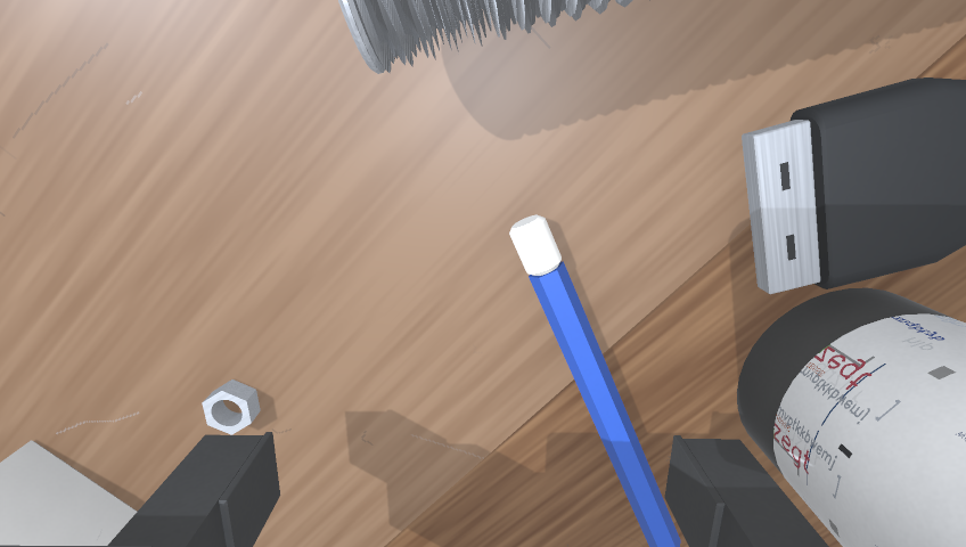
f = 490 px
Ignoring sideways offset, the nut at pixel (226, 415) is ahead of the fingertips along the approach axis by two centimetres.
Between the pencil at pixel (592, 377) and the plug at pixel (859, 186), the closer to the fingers is the pencil.
The horizontal offset in the image from the tool tip to pixel (161, 22) is six centimetres left.
In the wrist view, the vertical jog that puts the tool tip in line with pixel (783, 88) is seven centimetres up.
The nut at pixel (226, 415) lies to the gripper's left.
To point right at pixel (370, 213), I need to shift two centimetres left and four centimetres up.
To grasp pixel (783, 88), the jaws have to slide right.
In camera coordinates, pixel (370, 213) has a depth of ten centimetres.
